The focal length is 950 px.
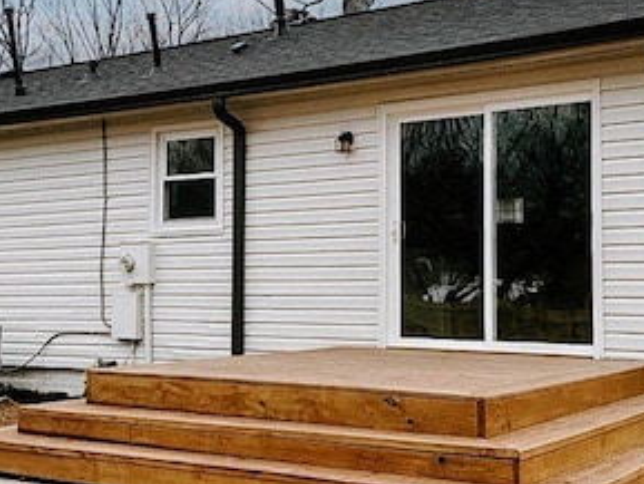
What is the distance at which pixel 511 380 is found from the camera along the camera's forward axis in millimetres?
4901

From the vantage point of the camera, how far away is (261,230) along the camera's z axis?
7.76m

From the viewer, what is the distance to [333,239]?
741 centimetres

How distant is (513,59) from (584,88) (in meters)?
0.51

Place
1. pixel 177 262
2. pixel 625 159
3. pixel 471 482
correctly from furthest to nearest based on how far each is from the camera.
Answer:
pixel 177 262 → pixel 625 159 → pixel 471 482

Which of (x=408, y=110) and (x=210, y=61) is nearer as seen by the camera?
(x=408, y=110)

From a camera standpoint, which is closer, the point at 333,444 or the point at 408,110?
the point at 333,444

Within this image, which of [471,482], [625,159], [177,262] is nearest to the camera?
[471,482]

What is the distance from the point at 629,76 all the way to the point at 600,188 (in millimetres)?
739

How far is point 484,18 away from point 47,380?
5.16 m

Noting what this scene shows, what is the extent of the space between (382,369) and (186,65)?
17.0 feet

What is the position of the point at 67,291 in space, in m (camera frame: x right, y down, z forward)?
(-2.38, 0.46, 8.83)

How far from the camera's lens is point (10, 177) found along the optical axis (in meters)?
9.31

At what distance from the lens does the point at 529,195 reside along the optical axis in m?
6.62

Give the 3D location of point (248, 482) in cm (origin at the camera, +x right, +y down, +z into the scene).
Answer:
(-34, 112, 444)

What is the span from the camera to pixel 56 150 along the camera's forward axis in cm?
895

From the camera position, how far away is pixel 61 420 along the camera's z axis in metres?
5.40

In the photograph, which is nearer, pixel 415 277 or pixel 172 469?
pixel 172 469

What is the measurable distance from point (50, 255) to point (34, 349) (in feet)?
2.99

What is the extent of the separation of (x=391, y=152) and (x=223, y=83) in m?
1.52

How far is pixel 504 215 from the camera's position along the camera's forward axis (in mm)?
6697

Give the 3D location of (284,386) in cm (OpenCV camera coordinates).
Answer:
(-19, 73, 482)

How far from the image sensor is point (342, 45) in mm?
8398
